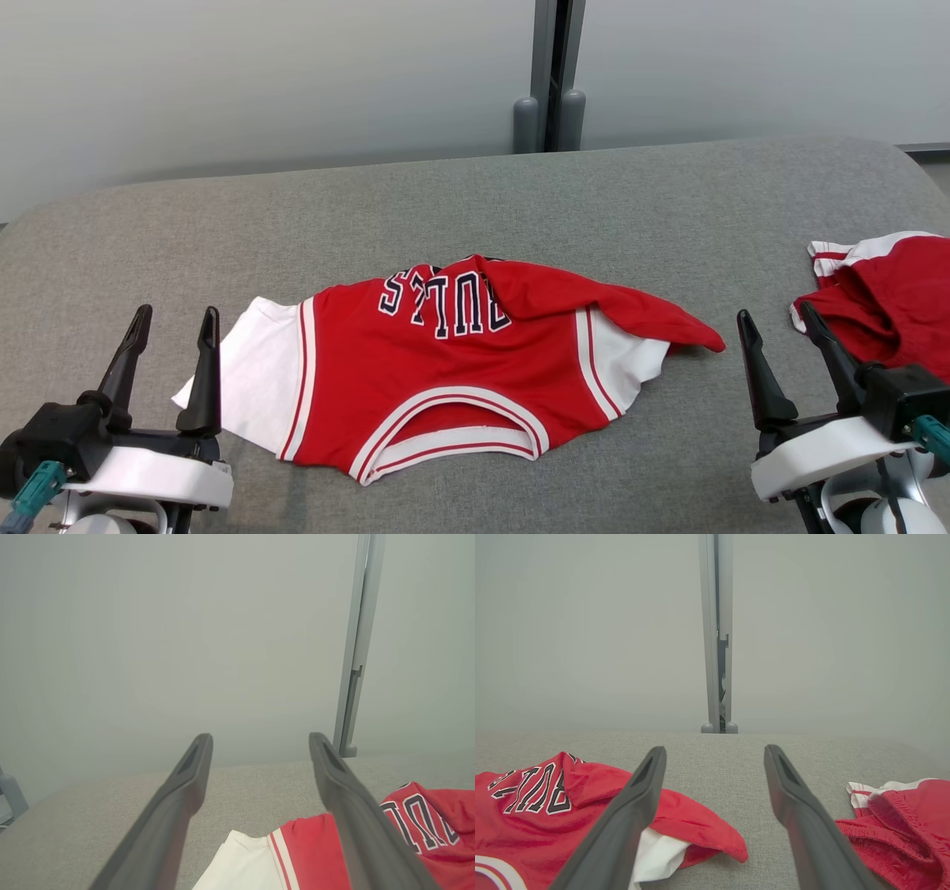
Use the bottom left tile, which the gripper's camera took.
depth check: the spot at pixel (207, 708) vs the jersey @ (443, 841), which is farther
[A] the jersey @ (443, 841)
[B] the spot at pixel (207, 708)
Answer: B
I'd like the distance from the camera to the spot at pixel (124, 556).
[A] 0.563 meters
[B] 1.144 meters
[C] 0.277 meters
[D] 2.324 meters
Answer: A
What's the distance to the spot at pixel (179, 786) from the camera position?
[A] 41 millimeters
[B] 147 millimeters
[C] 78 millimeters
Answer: C
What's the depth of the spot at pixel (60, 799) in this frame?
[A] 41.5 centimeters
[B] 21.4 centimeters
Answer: A
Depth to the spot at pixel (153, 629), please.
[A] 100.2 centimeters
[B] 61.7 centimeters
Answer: B
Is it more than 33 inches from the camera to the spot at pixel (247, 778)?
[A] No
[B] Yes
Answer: A
